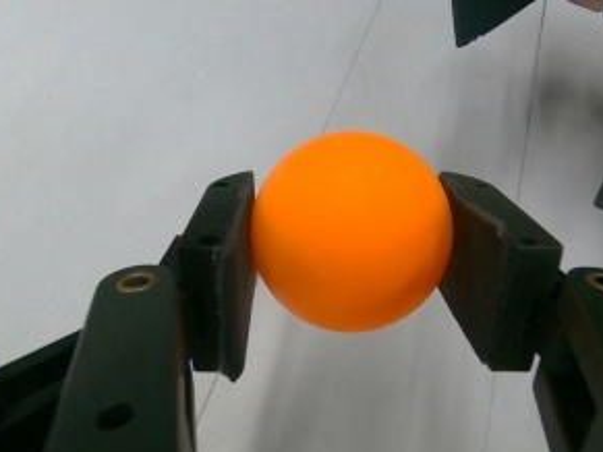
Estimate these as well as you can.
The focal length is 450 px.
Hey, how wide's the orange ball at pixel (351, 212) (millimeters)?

35

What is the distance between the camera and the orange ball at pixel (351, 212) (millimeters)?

70

